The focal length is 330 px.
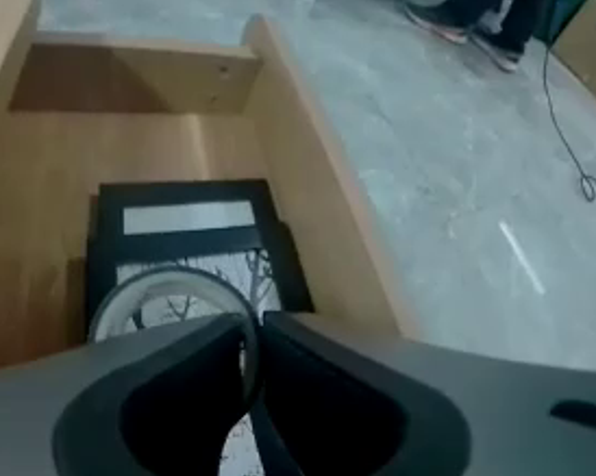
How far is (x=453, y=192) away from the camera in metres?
0.748

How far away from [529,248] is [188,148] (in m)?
0.840

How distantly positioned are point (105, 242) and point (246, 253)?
8.0 cm

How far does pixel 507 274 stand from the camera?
0.693 meters

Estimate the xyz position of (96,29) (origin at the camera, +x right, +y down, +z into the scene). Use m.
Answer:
(-0.540, -0.548, 0.663)

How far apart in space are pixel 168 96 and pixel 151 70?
0.028 metres

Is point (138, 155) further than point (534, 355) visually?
No

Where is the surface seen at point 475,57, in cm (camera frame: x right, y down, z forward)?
(74.3, -68.9, 113.7)

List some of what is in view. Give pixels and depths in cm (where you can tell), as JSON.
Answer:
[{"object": "open light wooden drawer", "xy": [325, 168], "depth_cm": 16.5}, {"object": "round silver-rimmed clock", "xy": [170, 303]}]

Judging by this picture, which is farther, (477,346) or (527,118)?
(527,118)

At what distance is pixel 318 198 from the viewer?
0.174m

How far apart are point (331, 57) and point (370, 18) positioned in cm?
38.6

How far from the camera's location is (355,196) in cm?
15.6

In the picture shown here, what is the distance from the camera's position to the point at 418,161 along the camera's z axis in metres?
0.756

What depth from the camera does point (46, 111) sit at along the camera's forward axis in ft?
0.637

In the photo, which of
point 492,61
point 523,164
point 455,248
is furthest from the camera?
point 492,61

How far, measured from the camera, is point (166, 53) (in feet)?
0.613

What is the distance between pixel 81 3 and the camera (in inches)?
27.28
